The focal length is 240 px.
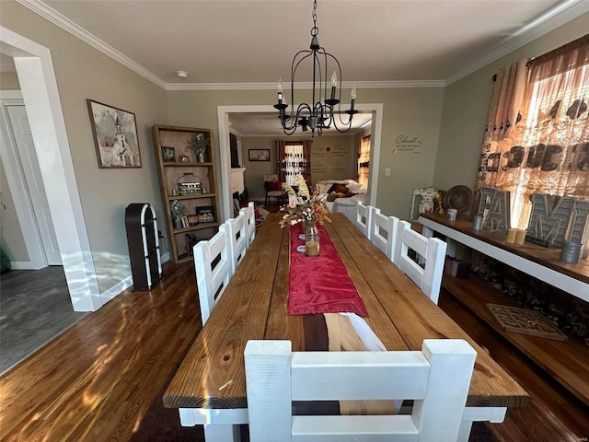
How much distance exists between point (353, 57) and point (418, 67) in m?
0.83

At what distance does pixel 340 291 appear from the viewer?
1.00 m

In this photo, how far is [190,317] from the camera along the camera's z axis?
2.04m

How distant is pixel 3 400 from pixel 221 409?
5.60 feet

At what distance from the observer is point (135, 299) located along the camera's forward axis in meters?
2.33

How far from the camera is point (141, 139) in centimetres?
280

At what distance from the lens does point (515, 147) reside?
2.05 meters

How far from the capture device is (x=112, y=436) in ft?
3.83

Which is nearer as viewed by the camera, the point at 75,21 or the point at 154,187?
the point at 75,21

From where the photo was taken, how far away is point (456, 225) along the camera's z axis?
237 centimetres

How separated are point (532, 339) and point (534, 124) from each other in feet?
5.26

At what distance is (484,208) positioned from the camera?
2285 mm

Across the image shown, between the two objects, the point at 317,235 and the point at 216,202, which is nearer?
the point at 317,235

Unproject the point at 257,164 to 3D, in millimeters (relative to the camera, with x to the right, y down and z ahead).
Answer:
(-1284, -1949, 8383)

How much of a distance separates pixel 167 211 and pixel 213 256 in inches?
89.0

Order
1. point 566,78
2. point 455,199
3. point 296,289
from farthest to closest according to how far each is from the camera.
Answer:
1. point 455,199
2. point 566,78
3. point 296,289

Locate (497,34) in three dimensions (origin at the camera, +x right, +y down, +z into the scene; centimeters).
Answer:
(173, -159, 208)

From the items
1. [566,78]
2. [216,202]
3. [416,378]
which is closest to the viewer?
[416,378]

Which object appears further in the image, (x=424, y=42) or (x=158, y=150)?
(x=158, y=150)

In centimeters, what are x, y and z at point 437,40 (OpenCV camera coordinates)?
(127, -161, 217)

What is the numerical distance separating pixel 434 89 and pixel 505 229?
2.13 metres

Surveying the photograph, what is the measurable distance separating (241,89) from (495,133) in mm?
2922

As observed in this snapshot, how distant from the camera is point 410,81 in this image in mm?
3176
